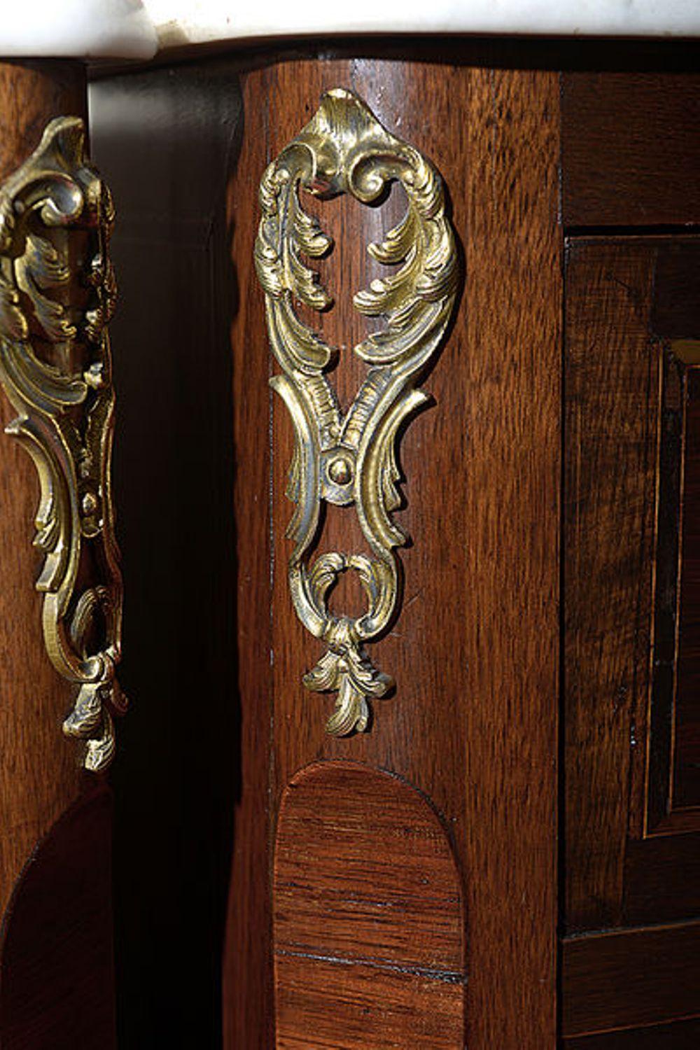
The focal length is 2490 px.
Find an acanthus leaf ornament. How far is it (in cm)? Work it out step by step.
Pixel: (381, 393)
Opposite edges: (344, 734), (355, 99)
Span in the image = √((355 − 344)² + (734 − 99)²) = 635 px
True span ≈ 16.0 cm
Distance = focal length × true span ÷ span in the image = 2490 × 16.0 ÷ 635 = 62.7 cm
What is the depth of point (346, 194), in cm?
62.0
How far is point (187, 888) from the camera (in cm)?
76.5
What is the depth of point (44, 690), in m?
0.628
